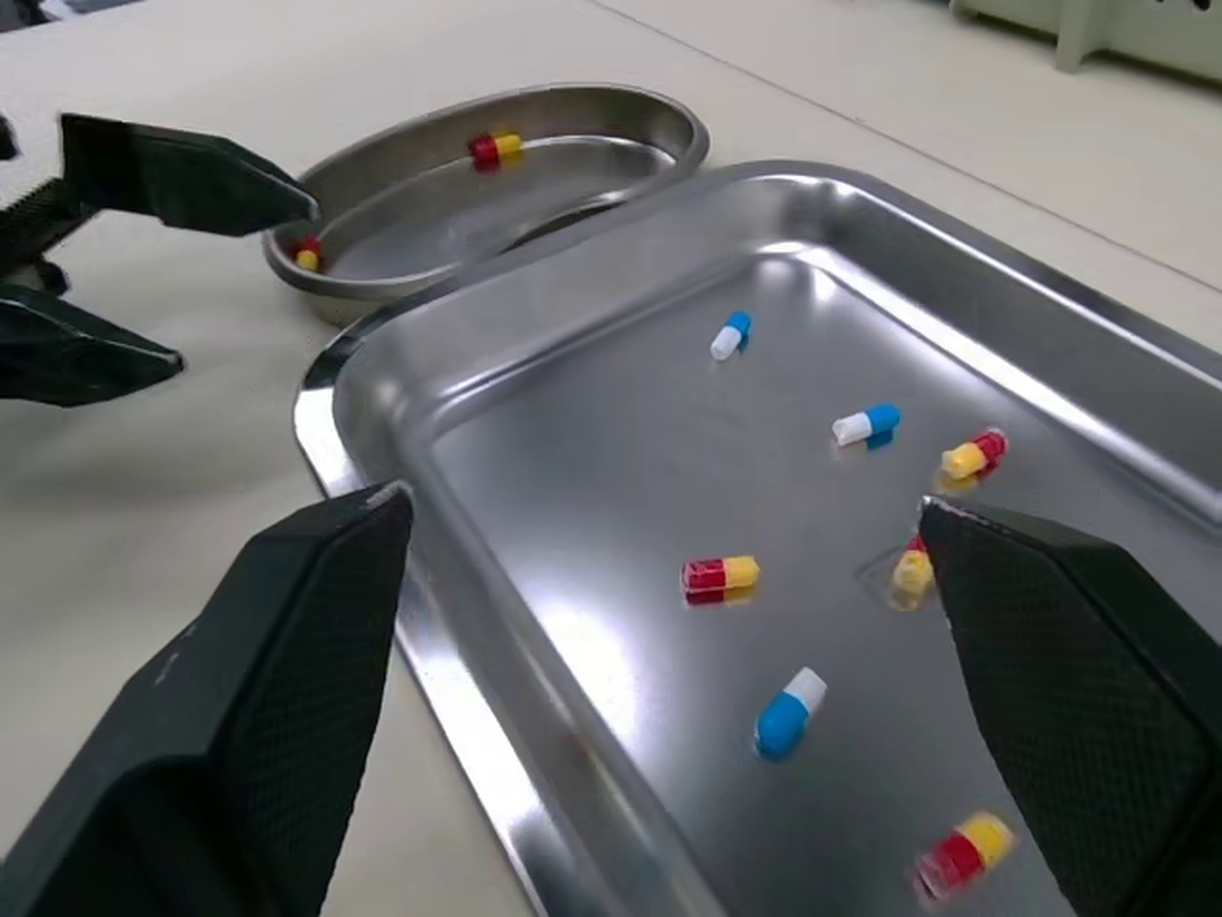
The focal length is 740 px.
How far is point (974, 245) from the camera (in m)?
0.227
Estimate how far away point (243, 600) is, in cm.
6.6
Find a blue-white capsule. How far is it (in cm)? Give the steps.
Position in the image: (881, 419)
Edges: (833, 434), (898, 413)
Size in the image = sqrt((898 - 833)**2 + (434 - 413)**2) = 68 px
Actual size ~ 2.0 cm
Depth = focal length * actual size / size in the image = 740 * 2.0 / 68 = 21.8 cm
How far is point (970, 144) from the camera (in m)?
0.326
